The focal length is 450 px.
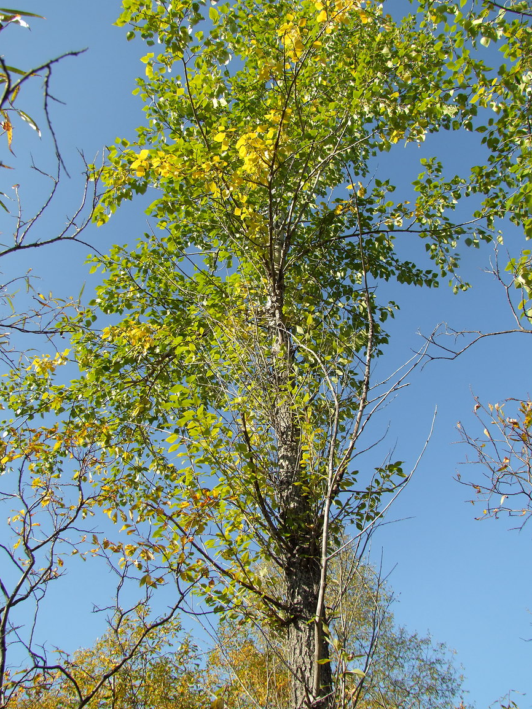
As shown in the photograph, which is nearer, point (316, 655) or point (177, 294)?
point (316, 655)

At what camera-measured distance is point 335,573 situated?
268cm

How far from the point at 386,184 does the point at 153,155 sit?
3.07 m

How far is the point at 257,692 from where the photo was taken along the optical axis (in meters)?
7.70

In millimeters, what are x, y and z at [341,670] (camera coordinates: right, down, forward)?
(364, 1520, 2166)

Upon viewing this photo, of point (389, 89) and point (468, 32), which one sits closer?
point (468, 32)

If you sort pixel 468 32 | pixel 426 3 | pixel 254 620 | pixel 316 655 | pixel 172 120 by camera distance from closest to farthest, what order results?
pixel 316 655, pixel 254 620, pixel 468 32, pixel 426 3, pixel 172 120

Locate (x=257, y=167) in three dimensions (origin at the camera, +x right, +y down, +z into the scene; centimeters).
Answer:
(-7, -154, 368)

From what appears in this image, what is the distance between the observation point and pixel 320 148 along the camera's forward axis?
433cm

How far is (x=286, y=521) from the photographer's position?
3223mm

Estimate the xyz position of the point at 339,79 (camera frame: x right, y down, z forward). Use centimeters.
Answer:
(87, -326, 527)

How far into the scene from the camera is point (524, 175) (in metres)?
3.52

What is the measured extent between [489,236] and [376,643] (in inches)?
195

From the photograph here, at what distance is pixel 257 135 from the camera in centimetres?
366

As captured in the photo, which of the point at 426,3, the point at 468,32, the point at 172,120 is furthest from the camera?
the point at 172,120

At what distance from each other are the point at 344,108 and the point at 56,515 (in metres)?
4.91

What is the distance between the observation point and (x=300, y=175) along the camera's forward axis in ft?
14.2

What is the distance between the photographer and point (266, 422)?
3243 millimetres

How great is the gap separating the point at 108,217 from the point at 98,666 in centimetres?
1139

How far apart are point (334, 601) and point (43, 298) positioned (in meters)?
2.39

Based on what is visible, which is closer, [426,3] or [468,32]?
[468,32]

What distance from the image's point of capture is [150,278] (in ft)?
18.8

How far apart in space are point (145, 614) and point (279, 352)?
21.6 feet
